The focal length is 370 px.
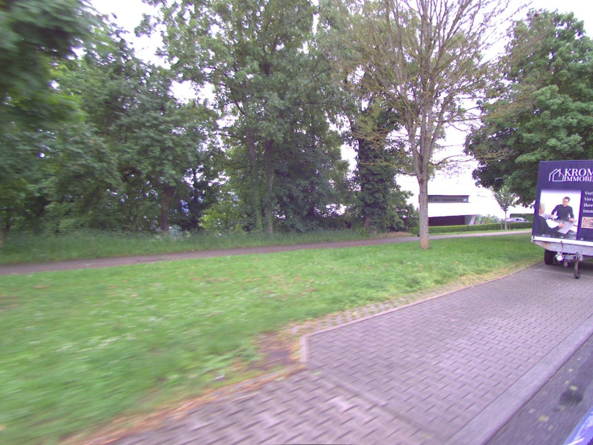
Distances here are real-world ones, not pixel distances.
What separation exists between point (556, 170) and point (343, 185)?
15.4m

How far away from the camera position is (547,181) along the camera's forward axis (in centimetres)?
947

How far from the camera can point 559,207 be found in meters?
9.35

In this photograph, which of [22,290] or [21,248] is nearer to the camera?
[22,290]

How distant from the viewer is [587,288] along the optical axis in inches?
294

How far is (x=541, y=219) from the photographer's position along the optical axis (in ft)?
31.6

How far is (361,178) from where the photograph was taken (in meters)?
24.1

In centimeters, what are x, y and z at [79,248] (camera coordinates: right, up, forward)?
(-735, -86, 1291)

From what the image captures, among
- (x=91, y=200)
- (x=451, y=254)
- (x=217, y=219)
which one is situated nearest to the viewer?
(x=451, y=254)

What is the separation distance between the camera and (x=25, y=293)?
6.56 metres

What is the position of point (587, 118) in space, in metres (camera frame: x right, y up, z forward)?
(12.42, 4.28, 15.09)

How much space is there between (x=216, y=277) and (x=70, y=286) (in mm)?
2677

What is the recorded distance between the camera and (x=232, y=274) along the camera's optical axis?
7.85 metres

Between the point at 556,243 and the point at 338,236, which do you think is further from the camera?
the point at 338,236

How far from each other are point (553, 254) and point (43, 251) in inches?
631

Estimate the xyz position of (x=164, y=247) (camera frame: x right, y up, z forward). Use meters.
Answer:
(-5.13, -0.94, 14.58)

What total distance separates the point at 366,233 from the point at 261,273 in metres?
15.5

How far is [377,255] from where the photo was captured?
404 inches

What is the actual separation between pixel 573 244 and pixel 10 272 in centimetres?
1442

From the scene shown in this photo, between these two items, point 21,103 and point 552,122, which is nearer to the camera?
point 21,103

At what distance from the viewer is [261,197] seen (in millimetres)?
19407

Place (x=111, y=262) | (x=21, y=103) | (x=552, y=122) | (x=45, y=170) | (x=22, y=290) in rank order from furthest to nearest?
(x=552, y=122)
(x=45, y=170)
(x=111, y=262)
(x=22, y=290)
(x=21, y=103)

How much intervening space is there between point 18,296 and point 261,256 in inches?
264
